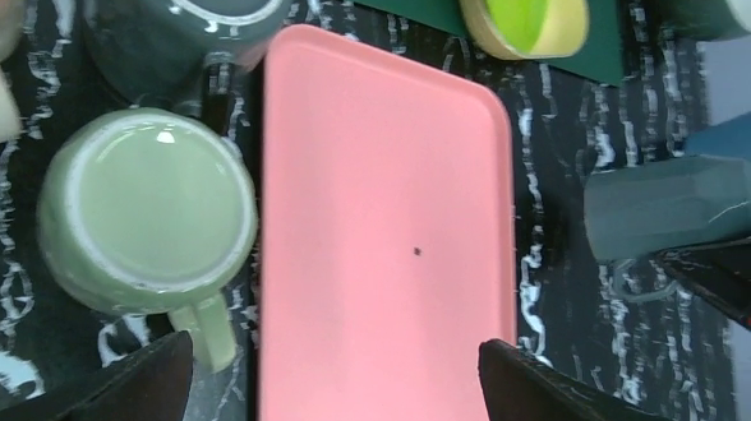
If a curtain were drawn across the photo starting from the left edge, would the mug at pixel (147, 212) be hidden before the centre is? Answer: yes
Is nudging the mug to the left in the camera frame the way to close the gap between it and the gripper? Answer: no
